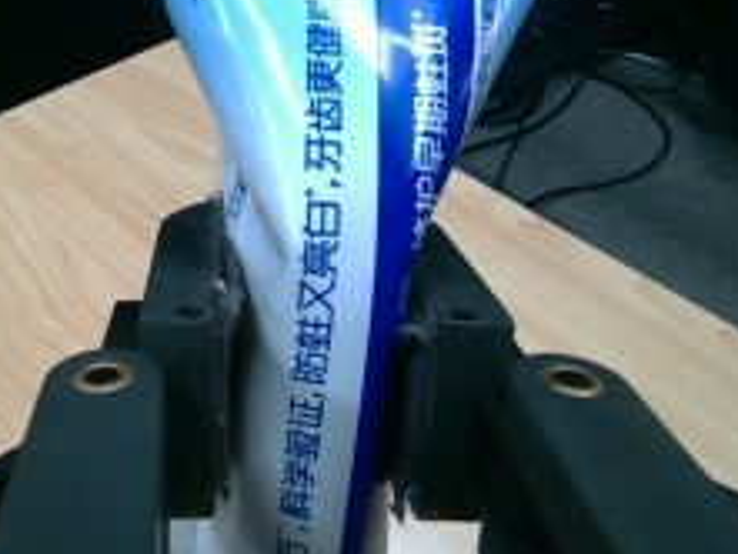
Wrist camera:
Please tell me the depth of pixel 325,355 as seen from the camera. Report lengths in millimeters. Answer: It's roughly 80 mm from the lens.
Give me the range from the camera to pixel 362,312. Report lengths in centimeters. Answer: I'd estimate 8.0 cm.
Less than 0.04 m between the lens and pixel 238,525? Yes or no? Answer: No.
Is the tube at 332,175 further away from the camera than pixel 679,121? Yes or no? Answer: No.
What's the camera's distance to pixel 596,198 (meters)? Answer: Close to 1.500 m.
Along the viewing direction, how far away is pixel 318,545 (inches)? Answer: It's about 3.4 in away.
